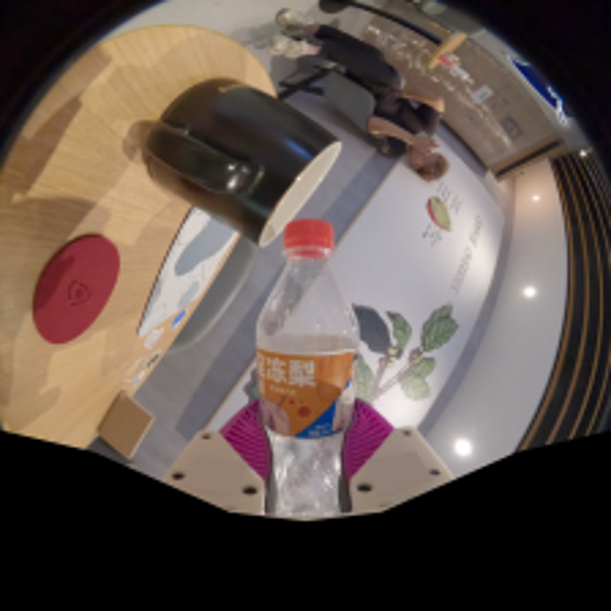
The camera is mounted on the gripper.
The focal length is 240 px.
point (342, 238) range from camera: 1.31 meters
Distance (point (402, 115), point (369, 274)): 1.14 meters
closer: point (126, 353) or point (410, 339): point (126, 353)
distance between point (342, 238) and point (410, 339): 0.73 meters
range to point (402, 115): 1.10 meters
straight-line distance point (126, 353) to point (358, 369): 1.22 meters
